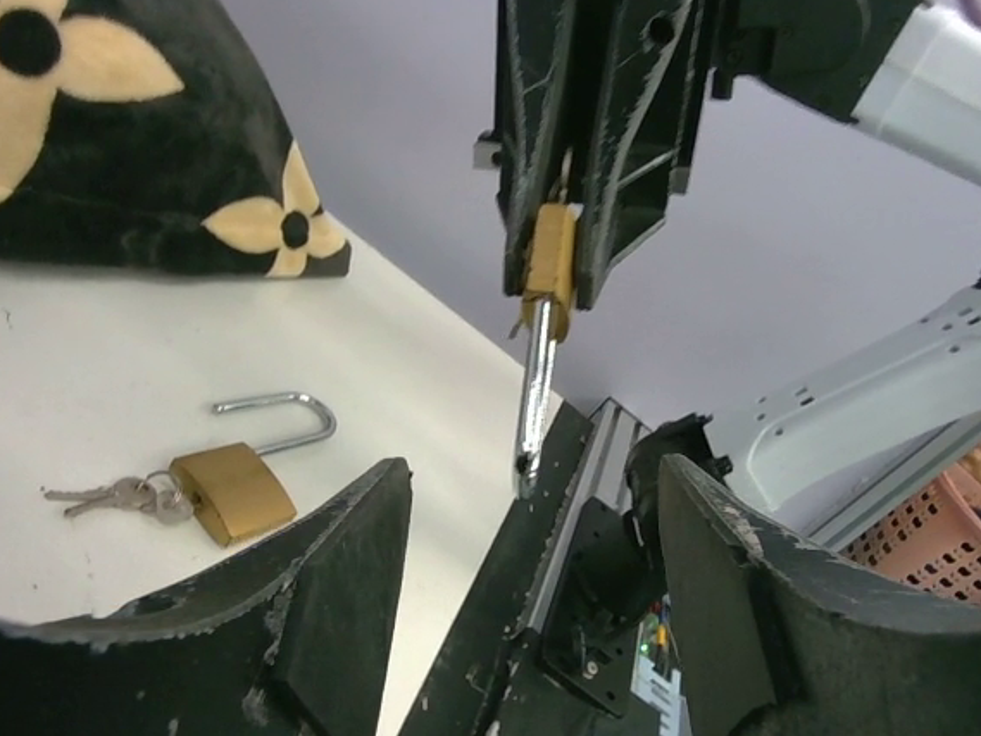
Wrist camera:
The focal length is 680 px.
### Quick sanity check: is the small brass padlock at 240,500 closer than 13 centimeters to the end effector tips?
no

